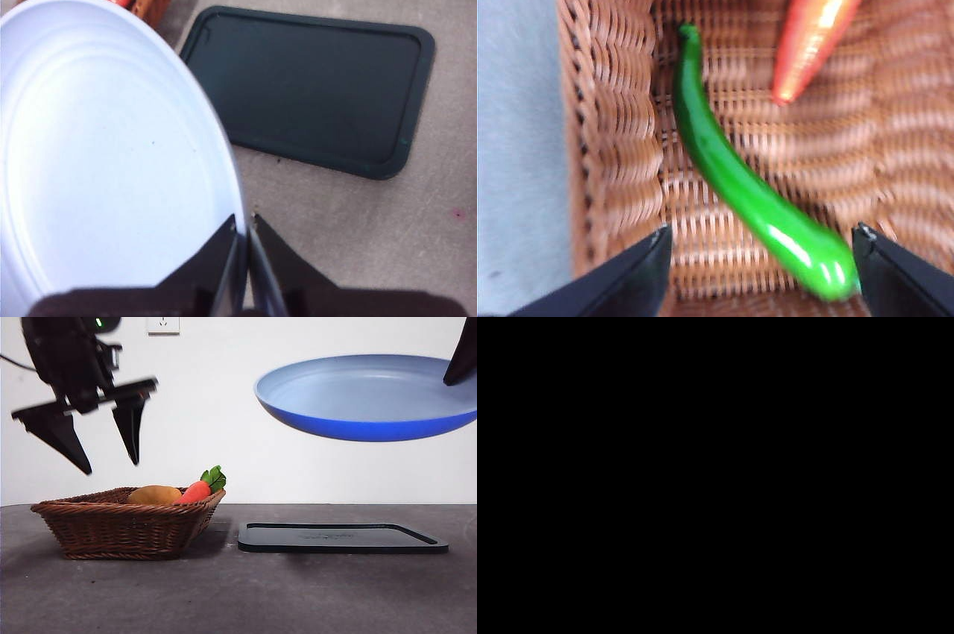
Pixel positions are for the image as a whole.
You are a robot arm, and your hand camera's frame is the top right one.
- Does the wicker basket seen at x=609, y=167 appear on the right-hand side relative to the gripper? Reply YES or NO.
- NO
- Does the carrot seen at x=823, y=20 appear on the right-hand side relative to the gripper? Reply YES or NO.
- YES
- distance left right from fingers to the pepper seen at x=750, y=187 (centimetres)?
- Estimate: 0.7 cm left.
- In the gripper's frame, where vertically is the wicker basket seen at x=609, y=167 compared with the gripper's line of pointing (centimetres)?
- Looks like 1.0 cm up.
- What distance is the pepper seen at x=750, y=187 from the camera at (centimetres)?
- Close to 19.7 cm.
